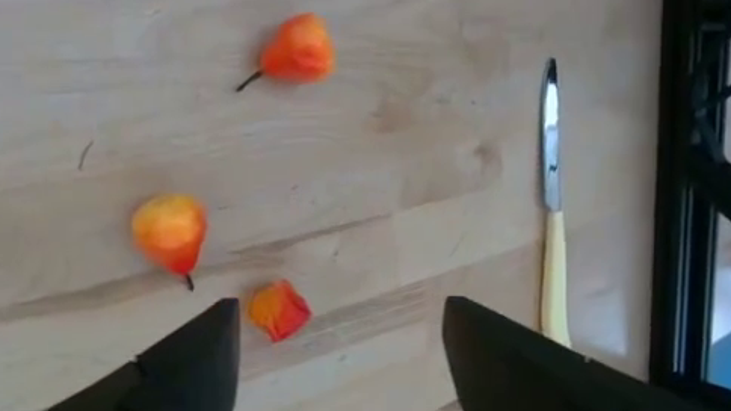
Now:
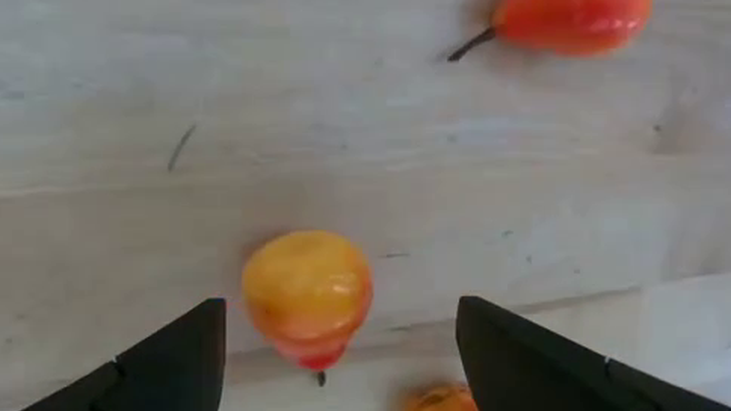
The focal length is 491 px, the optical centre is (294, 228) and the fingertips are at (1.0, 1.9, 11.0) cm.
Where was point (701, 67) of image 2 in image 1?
[397, 79]
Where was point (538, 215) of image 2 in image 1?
[312, 175]
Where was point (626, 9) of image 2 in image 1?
[321, 55]
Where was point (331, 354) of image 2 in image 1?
[188, 258]
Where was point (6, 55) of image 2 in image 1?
out of view
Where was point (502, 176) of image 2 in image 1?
[285, 154]
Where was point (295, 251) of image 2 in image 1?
[159, 204]
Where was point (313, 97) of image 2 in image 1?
[161, 119]
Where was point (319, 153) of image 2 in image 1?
[168, 150]
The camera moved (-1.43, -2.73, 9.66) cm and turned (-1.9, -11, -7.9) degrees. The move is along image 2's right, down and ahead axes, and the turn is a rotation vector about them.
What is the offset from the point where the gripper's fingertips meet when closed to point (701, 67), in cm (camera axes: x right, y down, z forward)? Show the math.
Match in image 1: (397, 79)
Lens distortion: small
Without the rotation = (397, 79) rotated by (1.9, 11, 7.9) degrees = (525, 74)
Shift in x = 525 - 701 = -176 px
Pixels from centre = 525 - 294 = 231 px
Depth = (focal length * move right - pixels from centre * move ahead) / shift = (491 * (-1.43) - 231 * 9.66) / (-176) = (-702.13 - 2231.46) / (-176) = -2933.59 / (-176) = 16.7 cm
Right of the camera: about 14.1 cm
Down from the camera: about -5.5 cm
Offset = (right, down, depth) - fingertips = (14.1, -5.5, 16.7) - (1.0, 1.9, 11.0) = (13.1, -7.4, 5.7) cm
Between the fingers? no
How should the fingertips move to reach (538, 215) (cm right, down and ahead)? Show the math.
Match in image 1: (312, 175)
Lens distortion: small
Without the rotation = (312, 175) rotated by (1.9, 11, 7.9) degrees = (417, 166)
Shift in x = 417 - 538 = -121 px
Pixels from centre = 417 - 294 = 123 px
Depth = (focal length * move right - pixels from centre * move ahead) / shift = (491 * (-1.43) - 123 * 9.66) / (-121) = (-702.13 - 1188.18) / (-121) = -1890.31 / (-121) = 15.6 cm
Right of the camera = (x - centre x) * depth / focal length = (538 - 294) * 15.6 / 491 = 7.8 cm
Down from the camera = (y - centre y) * depth / focal length = (215 - 228) * 15.6 / 491 = -0.4 cm
Offset = (right, down, depth) - fingertips = (7.8, -0.4, 15.6) - (1.0, 1.9, 11.0) = (6.8, -2.3, 4.6) cm
Between the fingers? no
